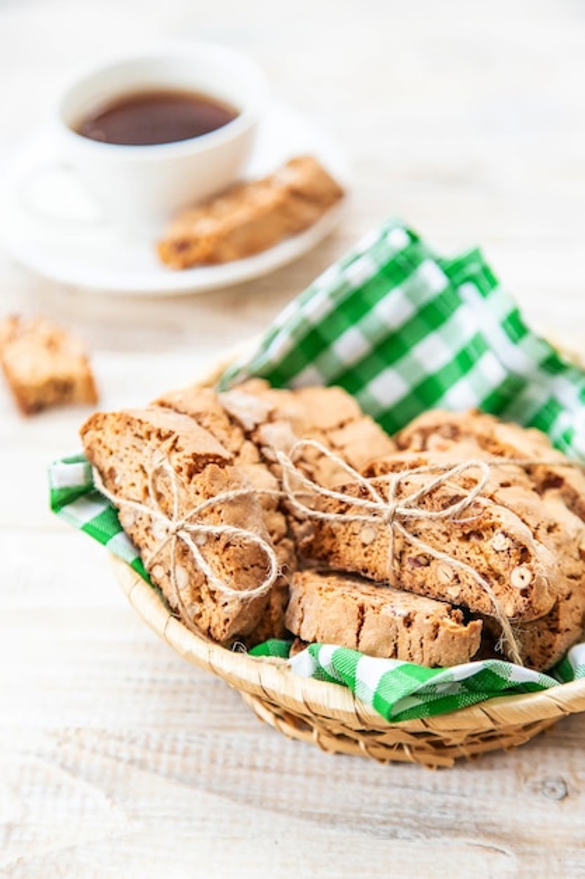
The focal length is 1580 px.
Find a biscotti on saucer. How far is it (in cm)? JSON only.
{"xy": [250, 216], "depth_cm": 73.4}
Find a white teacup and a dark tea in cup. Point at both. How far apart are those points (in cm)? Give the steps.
White teacup: at (163, 163), depth ≈ 73.1 cm
Dark tea in cup: at (156, 117), depth ≈ 77.7 cm
Difference in the image plane ≈ 3.2 cm
Depth difference = 77.7 − 73.1 = 4.6 cm
Distance = √(difference in the image plane² + depth difference²) = √(3.2² + 4.6²) = 5.6 cm
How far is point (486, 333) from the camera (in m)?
0.63
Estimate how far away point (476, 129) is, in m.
0.85
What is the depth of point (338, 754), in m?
0.57
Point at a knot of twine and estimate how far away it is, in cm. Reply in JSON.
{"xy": [397, 510], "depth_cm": 53.8}
